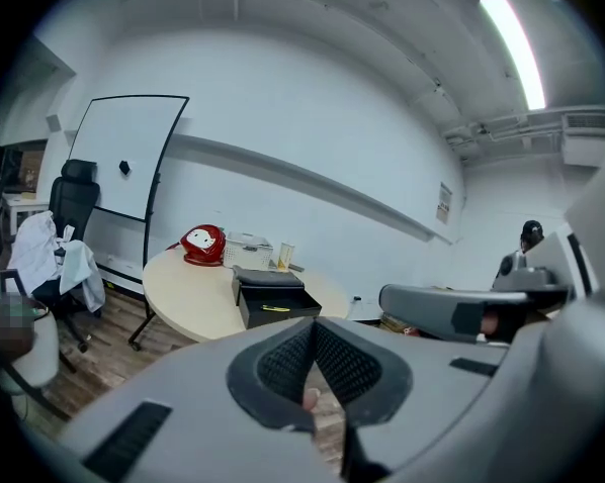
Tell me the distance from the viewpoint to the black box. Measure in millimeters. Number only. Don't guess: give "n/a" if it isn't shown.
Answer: 511
